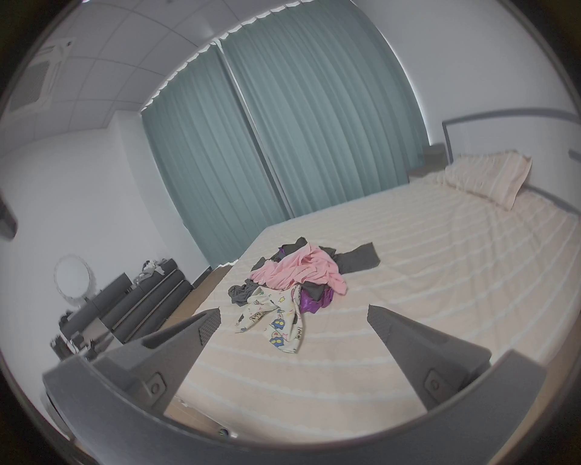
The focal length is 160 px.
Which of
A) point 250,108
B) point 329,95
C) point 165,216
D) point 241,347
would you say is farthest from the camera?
point 165,216

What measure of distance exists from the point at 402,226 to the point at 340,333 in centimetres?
57.4

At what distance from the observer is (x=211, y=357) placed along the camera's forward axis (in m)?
0.393

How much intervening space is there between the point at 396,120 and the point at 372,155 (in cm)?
48.5

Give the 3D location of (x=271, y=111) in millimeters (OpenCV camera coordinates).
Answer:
(-191, -1245, 1361)

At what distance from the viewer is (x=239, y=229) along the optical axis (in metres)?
2.030

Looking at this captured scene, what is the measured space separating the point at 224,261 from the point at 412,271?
2.395 m

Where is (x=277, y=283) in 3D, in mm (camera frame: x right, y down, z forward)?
(-46, 184, 556)

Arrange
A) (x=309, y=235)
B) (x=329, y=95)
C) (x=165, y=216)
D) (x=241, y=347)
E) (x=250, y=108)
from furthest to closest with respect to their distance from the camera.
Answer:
(x=165, y=216), (x=250, y=108), (x=329, y=95), (x=309, y=235), (x=241, y=347)

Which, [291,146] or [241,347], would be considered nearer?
[241,347]

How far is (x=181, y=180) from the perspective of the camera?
1851 millimetres

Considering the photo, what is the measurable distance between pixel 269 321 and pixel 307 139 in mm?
1575

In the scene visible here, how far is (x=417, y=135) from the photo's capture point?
120.9cm

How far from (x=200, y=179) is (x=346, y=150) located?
178.0 centimetres

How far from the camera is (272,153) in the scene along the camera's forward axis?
5.051 feet

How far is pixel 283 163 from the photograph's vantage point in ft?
5.131

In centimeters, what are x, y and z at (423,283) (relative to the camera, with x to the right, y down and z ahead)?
(37.5, 14.3, 34.3)

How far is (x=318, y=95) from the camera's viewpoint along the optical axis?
1.222 meters

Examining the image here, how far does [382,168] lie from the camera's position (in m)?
1.411

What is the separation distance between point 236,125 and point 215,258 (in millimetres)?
1900

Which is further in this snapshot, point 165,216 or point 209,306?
point 165,216

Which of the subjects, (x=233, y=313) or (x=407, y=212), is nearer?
(x=233, y=313)

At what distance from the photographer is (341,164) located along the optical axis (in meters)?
1.471
